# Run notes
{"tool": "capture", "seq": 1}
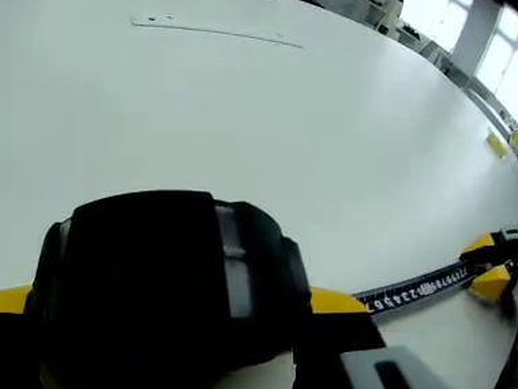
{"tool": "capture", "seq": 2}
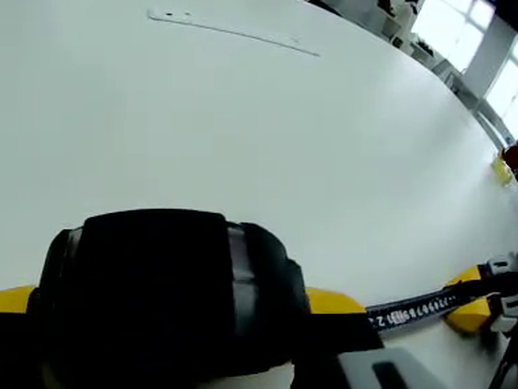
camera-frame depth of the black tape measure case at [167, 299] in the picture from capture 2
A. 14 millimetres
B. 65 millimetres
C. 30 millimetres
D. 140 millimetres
B
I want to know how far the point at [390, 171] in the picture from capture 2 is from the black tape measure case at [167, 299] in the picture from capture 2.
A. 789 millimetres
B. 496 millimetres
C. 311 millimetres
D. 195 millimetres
C
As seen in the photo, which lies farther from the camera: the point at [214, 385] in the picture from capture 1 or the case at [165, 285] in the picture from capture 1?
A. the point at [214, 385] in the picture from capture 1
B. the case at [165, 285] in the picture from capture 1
A
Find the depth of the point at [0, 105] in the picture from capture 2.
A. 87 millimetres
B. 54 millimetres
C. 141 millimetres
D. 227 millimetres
C
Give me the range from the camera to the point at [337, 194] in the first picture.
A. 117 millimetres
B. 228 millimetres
B
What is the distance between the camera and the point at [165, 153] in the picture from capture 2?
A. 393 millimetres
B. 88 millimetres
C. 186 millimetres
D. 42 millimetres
C
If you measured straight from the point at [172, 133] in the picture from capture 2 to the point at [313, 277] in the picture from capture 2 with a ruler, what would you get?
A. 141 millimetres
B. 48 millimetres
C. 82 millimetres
A
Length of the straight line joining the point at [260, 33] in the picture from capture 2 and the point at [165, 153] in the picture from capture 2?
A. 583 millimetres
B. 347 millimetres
B
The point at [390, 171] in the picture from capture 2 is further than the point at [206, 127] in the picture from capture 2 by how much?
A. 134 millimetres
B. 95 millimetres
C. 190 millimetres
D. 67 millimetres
B
